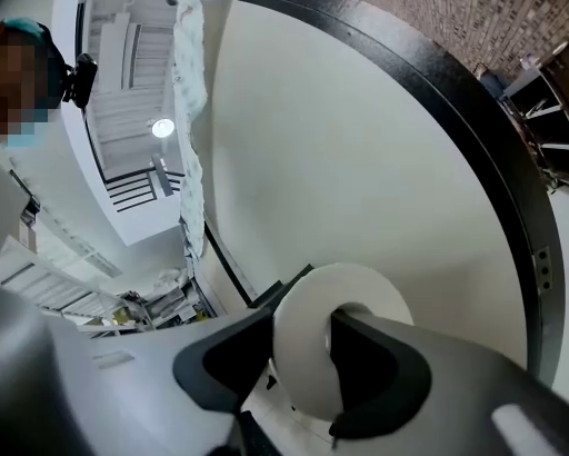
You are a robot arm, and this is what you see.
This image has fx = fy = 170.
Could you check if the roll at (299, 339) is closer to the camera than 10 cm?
yes
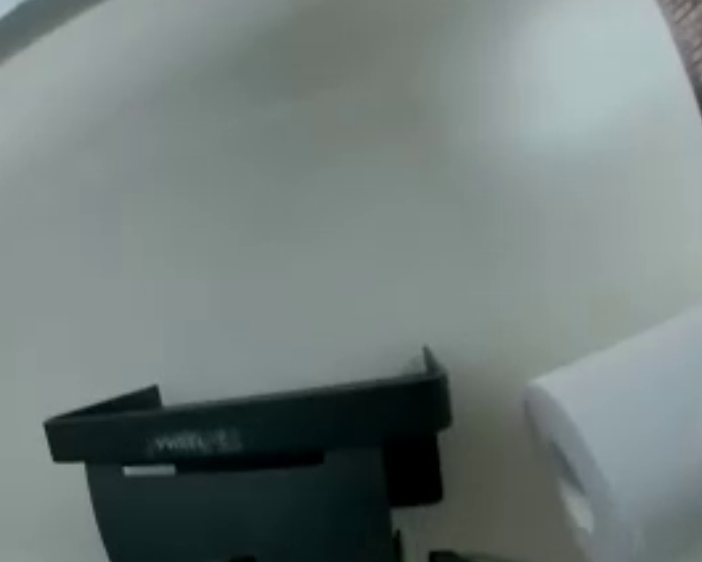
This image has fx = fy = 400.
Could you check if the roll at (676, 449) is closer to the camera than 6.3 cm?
no
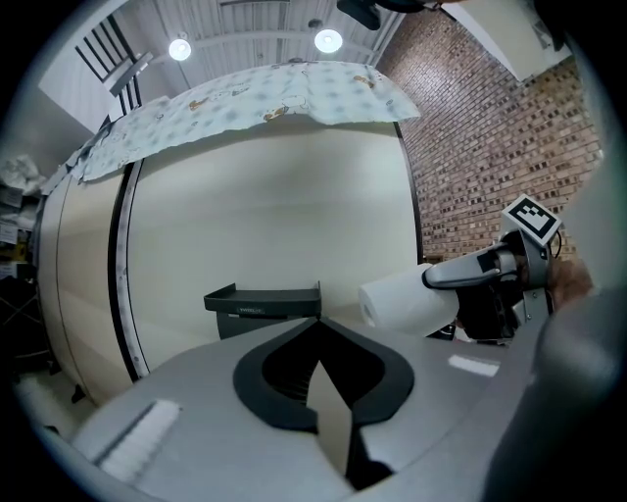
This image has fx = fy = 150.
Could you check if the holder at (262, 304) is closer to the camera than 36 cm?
yes
